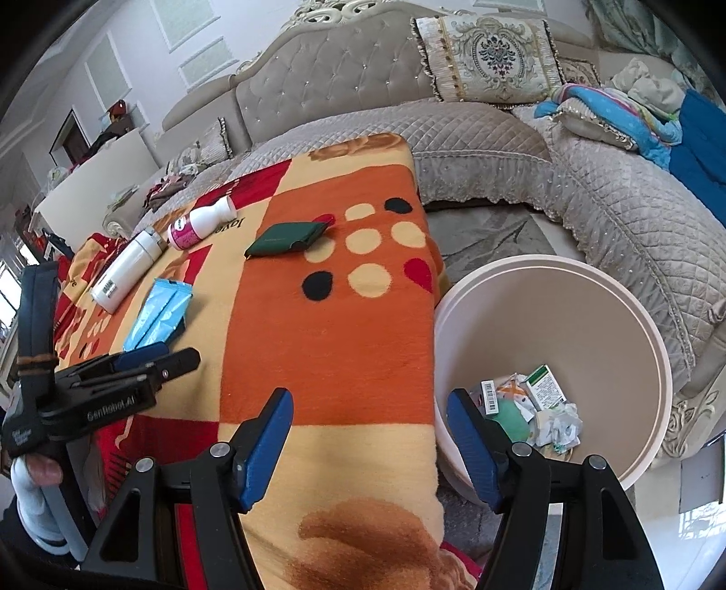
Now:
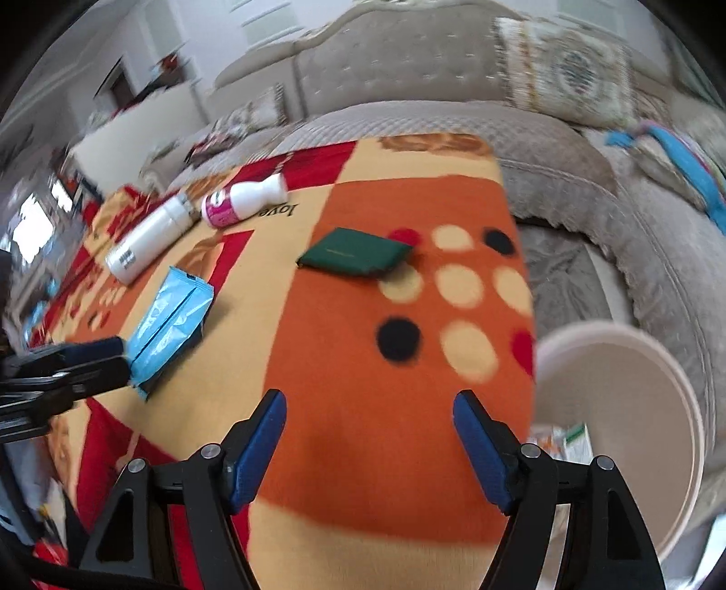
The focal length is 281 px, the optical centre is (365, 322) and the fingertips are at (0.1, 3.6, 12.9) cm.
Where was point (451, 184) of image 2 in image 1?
[364, 175]
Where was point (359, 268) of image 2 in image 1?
[288, 245]
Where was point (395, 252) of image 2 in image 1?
[314, 228]
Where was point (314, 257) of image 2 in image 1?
[256, 247]
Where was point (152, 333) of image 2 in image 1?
[143, 333]
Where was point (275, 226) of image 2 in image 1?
[228, 237]
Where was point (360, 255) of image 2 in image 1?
[289, 237]
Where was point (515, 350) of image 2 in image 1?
[409, 272]
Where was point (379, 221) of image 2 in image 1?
[305, 213]
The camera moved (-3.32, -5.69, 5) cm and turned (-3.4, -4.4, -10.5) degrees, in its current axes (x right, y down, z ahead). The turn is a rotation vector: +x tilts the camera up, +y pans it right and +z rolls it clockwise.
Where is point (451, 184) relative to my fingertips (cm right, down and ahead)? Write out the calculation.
Match in image 1: (364, 175)
Lens distortion: too large to triangulate
Depth by eye ≈ 26.3 cm
Right of the camera ≈ 9.2 cm
Down from the camera ≈ -14.7 cm
From the fingertips = (right, down, depth) − fingertips = (9.2, -14.7, 26.3) − (0.1, 3.6, 12.9) = (9.1, -18.3, 13.4) cm
Between the fingers? no
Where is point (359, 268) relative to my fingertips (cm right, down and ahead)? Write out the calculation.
Match in image 1: (288, 245)
Lens distortion: too large to triangulate
Depth by eye ≈ 19.0 cm
Right of the camera = (x − centre x) × depth ÷ focal length = (359 − 365) × 19.0 ÷ 281 = -0.4 cm
Down from the camera = (y − centre y) × depth ÷ focal length = (268 − 322) × 19.0 ÷ 281 = -3.7 cm
From the fingertips = (right, down, depth) − fingertips = (-0.4, -3.7, 19.0) − (0.1, 3.6, 12.9) = (-0.5, -7.3, 6.1) cm
Between the fingers? no
